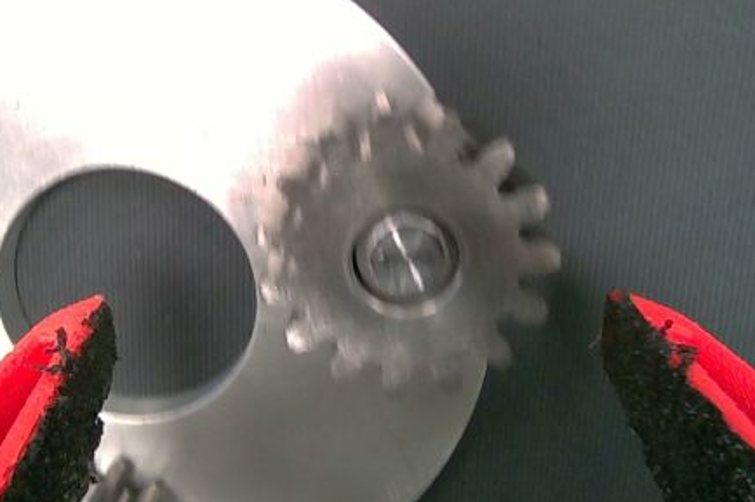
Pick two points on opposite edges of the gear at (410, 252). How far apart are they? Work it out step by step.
Actual size: about 4.1 cm
Opposite edges: (280, 180), (535, 322)
Size in the image = sqrt((535 - 280)^2 + (322 - 180)^2) = 292 px
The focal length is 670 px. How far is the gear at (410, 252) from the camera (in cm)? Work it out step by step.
Depth = focal length * actual size / size in the image = 670 * 4.1 / 292 = 9.4 cm
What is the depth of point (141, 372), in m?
0.133
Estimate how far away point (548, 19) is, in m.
0.116
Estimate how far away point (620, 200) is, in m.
0.121
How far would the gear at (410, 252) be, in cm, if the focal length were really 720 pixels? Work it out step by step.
Depth = focal length * actual size / size in the image = 720 * 4.1 / 292 = 10.1 cm
